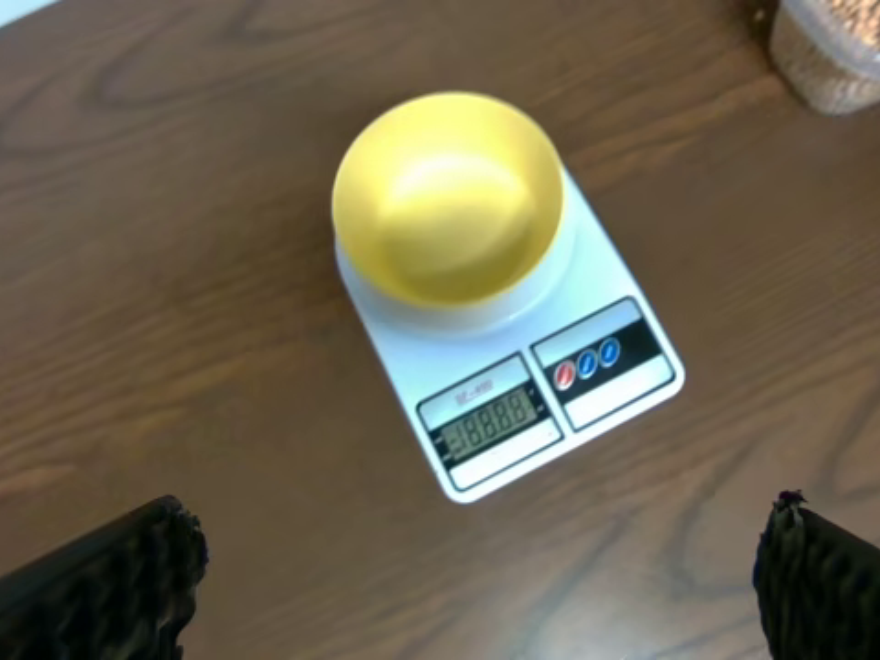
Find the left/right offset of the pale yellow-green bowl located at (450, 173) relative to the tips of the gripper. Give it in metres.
Left 0.020 m.
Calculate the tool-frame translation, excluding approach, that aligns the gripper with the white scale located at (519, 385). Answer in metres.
Right 0.020 m, down 0.104 m.
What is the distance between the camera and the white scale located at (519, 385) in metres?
0.337 m.
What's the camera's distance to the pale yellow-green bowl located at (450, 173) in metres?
0.339 m.
